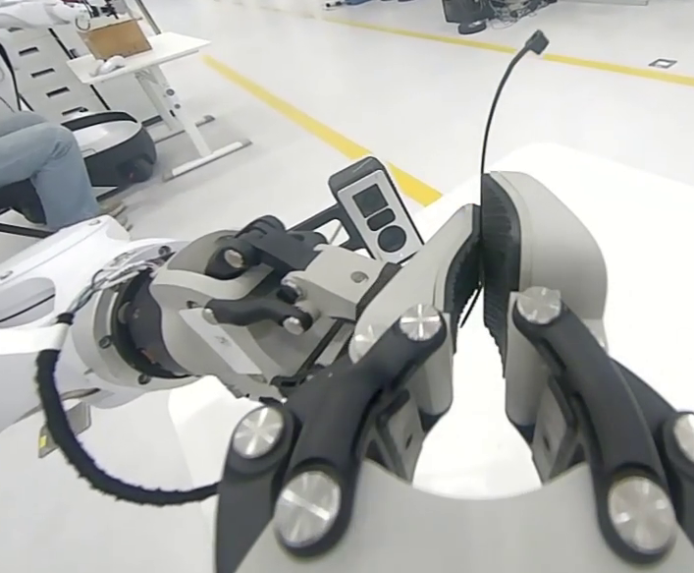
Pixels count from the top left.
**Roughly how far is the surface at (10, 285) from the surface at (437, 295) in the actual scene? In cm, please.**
approximately 25 cm

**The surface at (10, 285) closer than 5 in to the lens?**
no

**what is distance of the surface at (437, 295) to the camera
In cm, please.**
approximately 10 cm

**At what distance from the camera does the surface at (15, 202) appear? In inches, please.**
approximately 82 in

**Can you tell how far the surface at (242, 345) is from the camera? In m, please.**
approximately 0.20 m

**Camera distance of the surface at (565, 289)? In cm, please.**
approximately 9 cm

